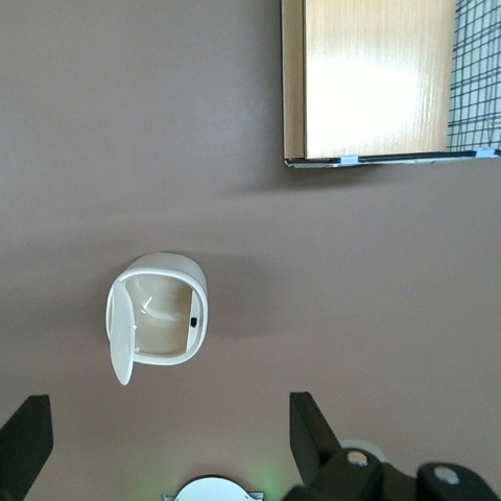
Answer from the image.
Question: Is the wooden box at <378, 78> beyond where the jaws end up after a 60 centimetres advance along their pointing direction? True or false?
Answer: false

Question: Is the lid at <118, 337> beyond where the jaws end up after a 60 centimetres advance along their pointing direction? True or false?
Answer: false

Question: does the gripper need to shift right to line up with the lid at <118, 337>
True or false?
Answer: false

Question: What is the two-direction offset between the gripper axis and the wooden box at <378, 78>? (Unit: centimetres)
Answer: right: 20.8 centimetres; up: 20.7 centimetres

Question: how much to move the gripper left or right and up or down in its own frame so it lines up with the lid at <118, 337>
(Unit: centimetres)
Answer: left: 10.1 centimetres; down: 11.0 centimetres

